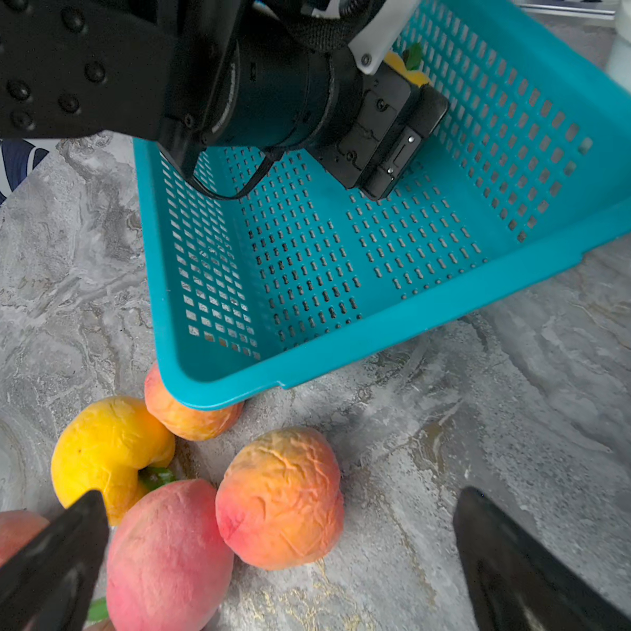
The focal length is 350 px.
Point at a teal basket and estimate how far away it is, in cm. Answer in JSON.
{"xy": [297, 277], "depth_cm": 30.4}
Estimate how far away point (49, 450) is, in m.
0.323
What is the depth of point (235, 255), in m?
0.321
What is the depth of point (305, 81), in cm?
17.4
